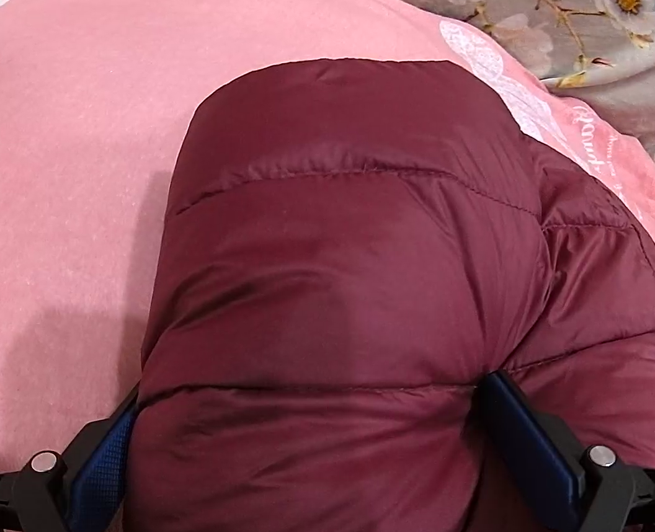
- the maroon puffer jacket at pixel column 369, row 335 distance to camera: 83 millimeters.
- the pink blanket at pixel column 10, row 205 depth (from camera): 117 millimeters.
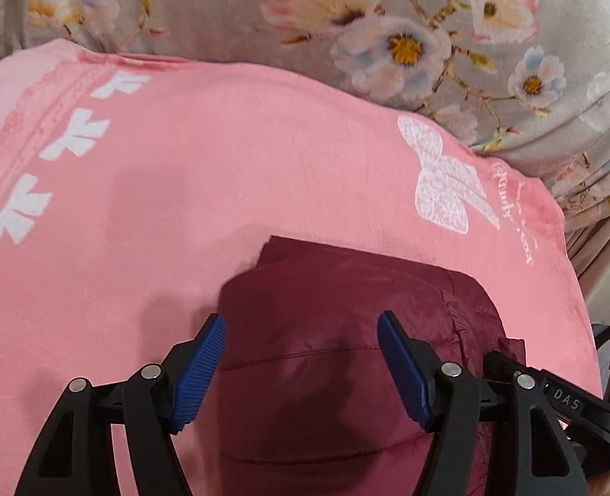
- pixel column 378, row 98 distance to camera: 500 millimeters.
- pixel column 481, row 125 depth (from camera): 499 millimeters.
